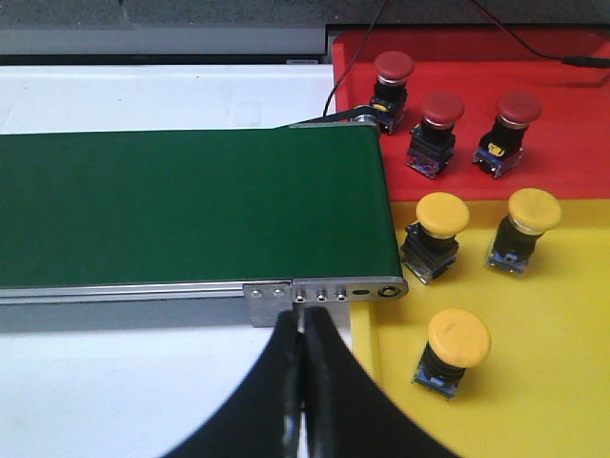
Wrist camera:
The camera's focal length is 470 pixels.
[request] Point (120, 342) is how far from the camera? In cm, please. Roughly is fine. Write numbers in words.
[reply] Thirty-seven centimetres
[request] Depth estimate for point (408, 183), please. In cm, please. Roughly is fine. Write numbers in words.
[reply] Forty-six centimetres
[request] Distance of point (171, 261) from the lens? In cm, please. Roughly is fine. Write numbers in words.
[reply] Thirty-three centimetres
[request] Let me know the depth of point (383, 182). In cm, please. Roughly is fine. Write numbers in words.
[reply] Thirty-seven centimetres
